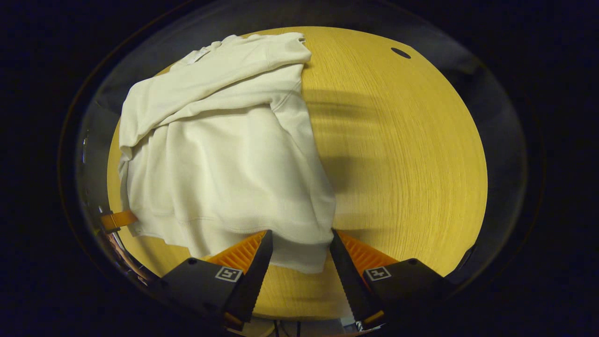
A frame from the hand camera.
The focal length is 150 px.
I need the actual distance from the spot at (368, 188) to the spot at (301, 260), not the on-screen one.
(a) 116 mm (b) 71 mm
-> a
What's the z-distance of the spot at (301, 260) from the camera?
(a) 292 mm (b) 629 mm (c) 136 mm
-> c
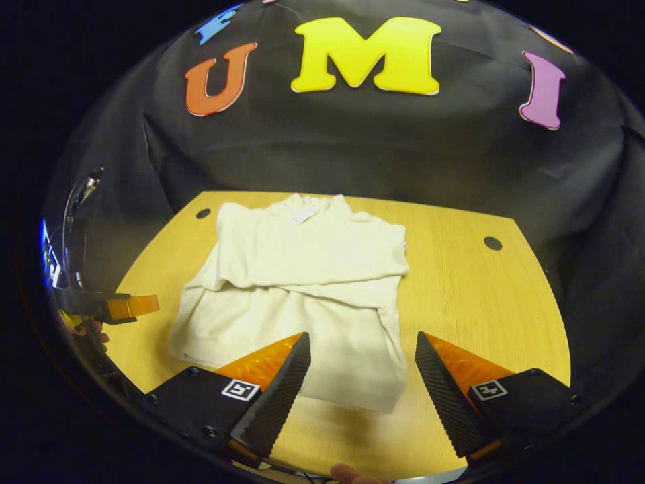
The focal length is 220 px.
I need the actual distance from the spot at (265, 119) to the spot at (538, 295), not the on-screen one.
(a) 415 mm (b) 906 mm
-> b
What's the z-distance of the spot at (358, 85) from the camera?
(a) 202 mm (b) 392 mm
-> b
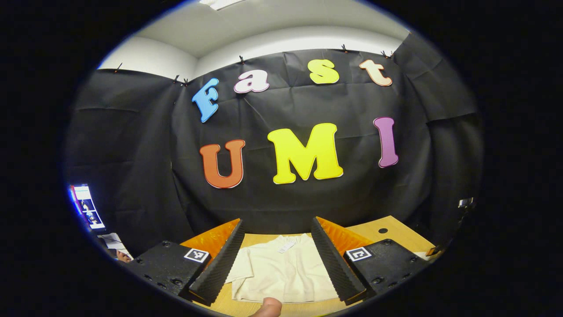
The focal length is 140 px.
I need the actual distance from the spot at (323, 122) to the spot at (280, 118), not the on-screen one.
(a) 216 mm (b) 122 mm
-> a
What's the z-distance of the spot at (280, 118) from the camera?
(a) 687 mm (b) 1313 mm (c) 4792 mm (d) 2508 mm
-> a
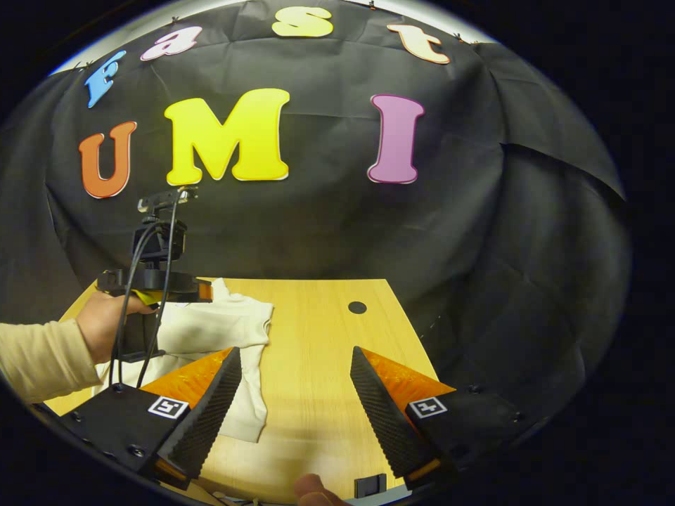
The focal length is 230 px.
I need the actual distance from the spot at (386, 370) to the spot at (210, 219), not the on-screen one.
(a) 998 mm (b) 1498 mm (c) 665 mm (d) 2248 mm
-> c
What's the z-distance of the spot at (233, 181) from the camera?
(a) 560 mm (b) 1903 mm (c) 304 mm (d) 1032 mm
-> a
